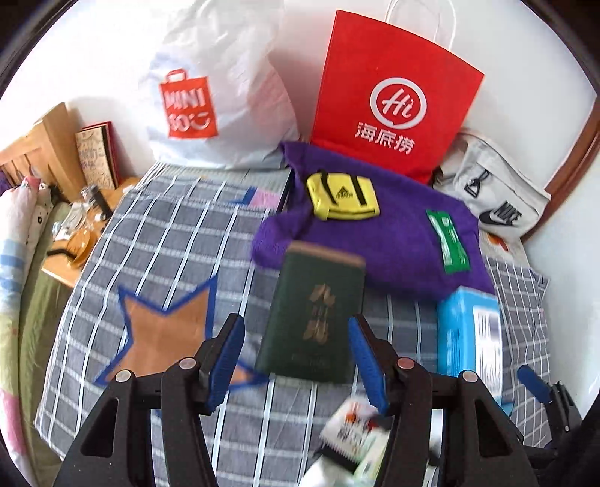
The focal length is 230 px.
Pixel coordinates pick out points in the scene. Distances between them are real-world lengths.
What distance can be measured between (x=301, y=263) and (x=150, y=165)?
60.6 cm

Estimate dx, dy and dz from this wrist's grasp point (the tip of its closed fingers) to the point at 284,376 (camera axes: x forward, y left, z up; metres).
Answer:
(0.025, 0.009, -0.051)

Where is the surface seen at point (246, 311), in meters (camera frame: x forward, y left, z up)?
(0.232, 0.052, -0.054)

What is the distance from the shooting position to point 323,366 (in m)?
0.162

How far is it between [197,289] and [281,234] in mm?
111

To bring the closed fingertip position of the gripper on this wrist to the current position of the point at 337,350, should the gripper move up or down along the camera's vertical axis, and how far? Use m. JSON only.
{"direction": "down", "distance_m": 0.036}

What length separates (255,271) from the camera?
0.842 ft

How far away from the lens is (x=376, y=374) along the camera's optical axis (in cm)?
7.4

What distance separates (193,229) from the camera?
0.904ft

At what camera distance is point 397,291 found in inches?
10.02

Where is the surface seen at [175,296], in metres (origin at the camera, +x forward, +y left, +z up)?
(0.229, 0.134, -0.040)

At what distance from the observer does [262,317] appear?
233mm

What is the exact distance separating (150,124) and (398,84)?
365 millimetres

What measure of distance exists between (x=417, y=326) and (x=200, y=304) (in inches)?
10.21

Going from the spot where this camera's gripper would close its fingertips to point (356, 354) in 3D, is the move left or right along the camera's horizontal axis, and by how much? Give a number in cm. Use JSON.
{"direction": "right", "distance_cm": 2.8}

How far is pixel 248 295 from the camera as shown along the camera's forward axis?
24.2 centimetres

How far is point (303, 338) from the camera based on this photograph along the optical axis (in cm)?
17.1

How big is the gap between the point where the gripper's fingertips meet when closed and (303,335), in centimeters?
4.8

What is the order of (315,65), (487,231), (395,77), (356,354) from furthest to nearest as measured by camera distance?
1. (487,231)
2. (315,65)
3. (395,77)
4. (356,354)

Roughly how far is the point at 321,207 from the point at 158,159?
0.990 ft

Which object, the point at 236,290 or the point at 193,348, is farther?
the point at 236,290

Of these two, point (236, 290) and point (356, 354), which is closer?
point (356, 354)

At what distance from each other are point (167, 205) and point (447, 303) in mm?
400

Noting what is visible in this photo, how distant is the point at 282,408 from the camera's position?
19.1 centimetres

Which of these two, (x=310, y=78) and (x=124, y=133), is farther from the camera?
(x=124, y=133)

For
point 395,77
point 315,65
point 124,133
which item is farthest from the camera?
point 124,133

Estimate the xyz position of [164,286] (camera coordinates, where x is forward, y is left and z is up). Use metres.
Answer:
(0.231, 0.151, -0.030)
